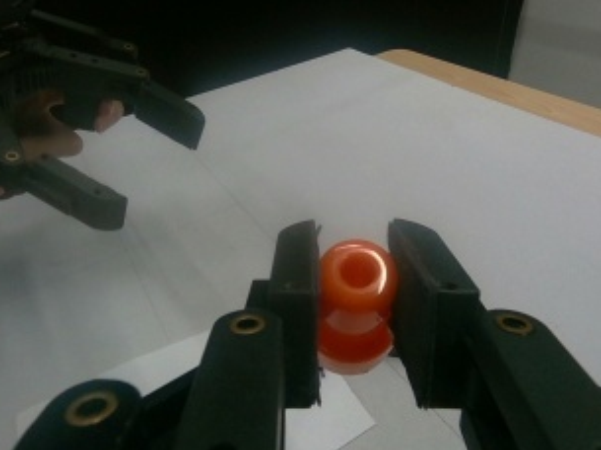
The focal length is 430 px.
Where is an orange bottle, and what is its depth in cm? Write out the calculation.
Location: (359, 277)
Edge pixels: (356, 374), (360, 240)
Size in pixels = √((360 − 356)² + (374 − 240)²) = 134 px
Actual size ≈ 3.1 cm
Depth = focal length × actual size ÷ size in pixels = 430 × 3.1 ÷ 134 = 9.9 cm
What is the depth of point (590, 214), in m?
0.301
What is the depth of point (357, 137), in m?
0.416
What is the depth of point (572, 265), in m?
0.265
